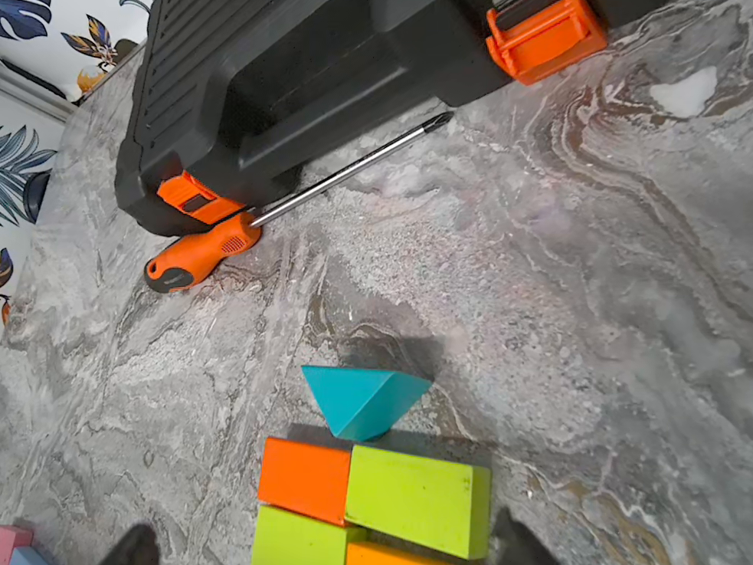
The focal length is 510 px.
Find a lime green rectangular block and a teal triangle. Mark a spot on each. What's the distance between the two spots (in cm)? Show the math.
Lime green rectangular block: pixel (416, 498), depth ≈ 20.6 cm
Teal triangle: pixel (365, 399), depth ≈ 21.9 cm
Gap across the image ≈ 3.9 cm
Depth gap = 21.9 − 20.6 = 1.3 cm
Straight-line distance = √(gap across the image² + depth gap²) = √(3.9² + 1.3²) = 4.1 cm
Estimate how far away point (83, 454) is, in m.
0.443
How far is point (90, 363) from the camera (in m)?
0.489
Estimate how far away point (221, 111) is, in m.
0.301
